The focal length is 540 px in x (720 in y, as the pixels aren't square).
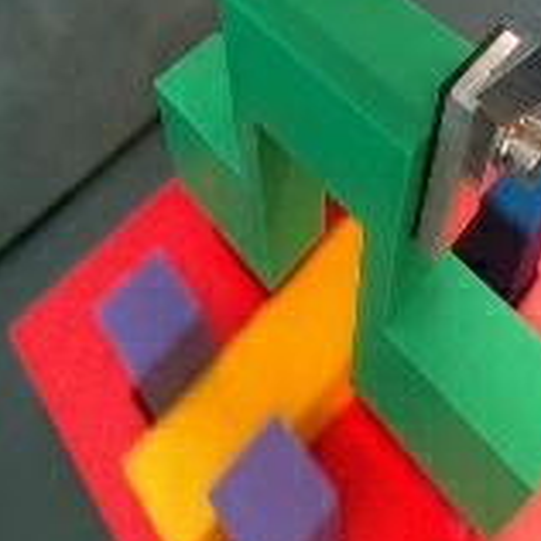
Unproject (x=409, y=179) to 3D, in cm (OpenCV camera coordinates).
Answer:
(3.1, -1.5, 11.8)

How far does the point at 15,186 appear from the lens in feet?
1.175

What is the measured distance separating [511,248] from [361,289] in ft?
0.279

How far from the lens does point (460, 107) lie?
0.104 m

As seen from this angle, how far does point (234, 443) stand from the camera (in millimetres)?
205

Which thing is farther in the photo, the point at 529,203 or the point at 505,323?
the point at 529,203

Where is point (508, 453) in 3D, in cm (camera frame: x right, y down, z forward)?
(6.5, 3.8, 14.3)

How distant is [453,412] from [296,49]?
88 millimetres

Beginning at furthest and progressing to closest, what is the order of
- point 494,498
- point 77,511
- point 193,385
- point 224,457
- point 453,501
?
point 77,511
point 193,385
point 224,457
point 453,501
point 494,498

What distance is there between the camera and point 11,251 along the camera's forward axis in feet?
1.198

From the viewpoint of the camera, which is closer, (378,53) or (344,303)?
(378,53)

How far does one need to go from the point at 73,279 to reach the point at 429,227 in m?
0.204

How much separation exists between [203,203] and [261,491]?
102 mm

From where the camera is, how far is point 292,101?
0.456 ft

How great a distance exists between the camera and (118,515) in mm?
225

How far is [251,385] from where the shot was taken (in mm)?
213

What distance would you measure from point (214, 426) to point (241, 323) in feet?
0.180

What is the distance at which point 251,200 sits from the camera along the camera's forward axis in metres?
0.193

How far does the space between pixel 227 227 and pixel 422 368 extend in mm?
100

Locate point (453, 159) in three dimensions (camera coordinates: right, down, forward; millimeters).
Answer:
(39, -18, 111)

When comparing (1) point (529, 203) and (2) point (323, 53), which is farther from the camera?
(1) point (529, 203)

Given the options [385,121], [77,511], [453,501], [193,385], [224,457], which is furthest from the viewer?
[77,511]

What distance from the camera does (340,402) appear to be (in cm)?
23.0
